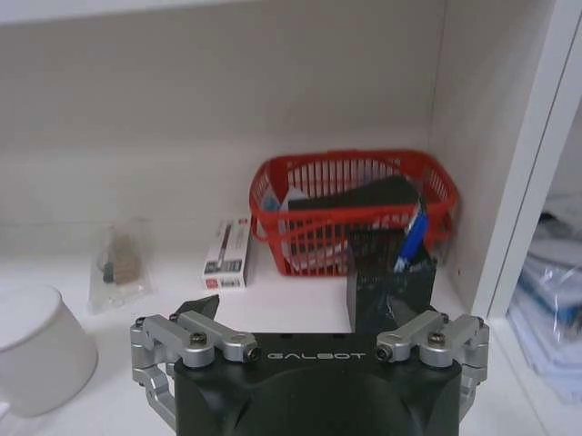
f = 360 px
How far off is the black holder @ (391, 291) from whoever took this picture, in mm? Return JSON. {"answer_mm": 335}
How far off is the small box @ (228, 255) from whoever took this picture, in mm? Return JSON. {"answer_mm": 506}
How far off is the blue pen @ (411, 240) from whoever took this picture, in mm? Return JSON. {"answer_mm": 358}
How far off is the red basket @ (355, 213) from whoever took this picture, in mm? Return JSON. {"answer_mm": 395}
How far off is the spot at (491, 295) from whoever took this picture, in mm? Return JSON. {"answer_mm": 383}
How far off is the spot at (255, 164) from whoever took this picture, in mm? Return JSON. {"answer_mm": 583}
